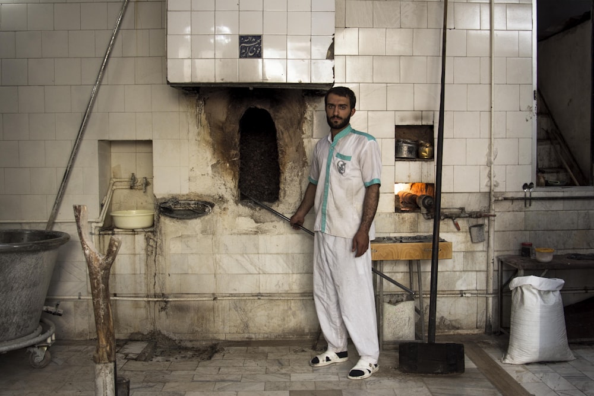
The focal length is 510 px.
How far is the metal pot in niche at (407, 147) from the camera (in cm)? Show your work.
Edge pixels: (395, 149), (417, 149)
True size ≈ 17.1 cm
Size in pixels = 417 − 395 = 22 px
Distance = focal length × true size / size in pixels = 510 × 17.1 / 22 = 396.4 cm
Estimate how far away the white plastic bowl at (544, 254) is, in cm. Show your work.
Edge pixels: (535, 254), (554, 254)
True size ≈ 13.2 cm
Size in pixels = 554 − 535 = 19 px
Distance = focal length × true size / size in pixels = 510 × 13.2 / 19 = 354.3 cm
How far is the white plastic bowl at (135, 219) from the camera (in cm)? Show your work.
Edge pixels: (112, 220), (154, 218)
True size ≈ 31.3 cm
Size in pixels = √((154 − 112)² + (220 − 218)²) = 42 px
Distance = focal length × true size / size in pixels = 510 × 31.3 / 42 = 380.1 cm
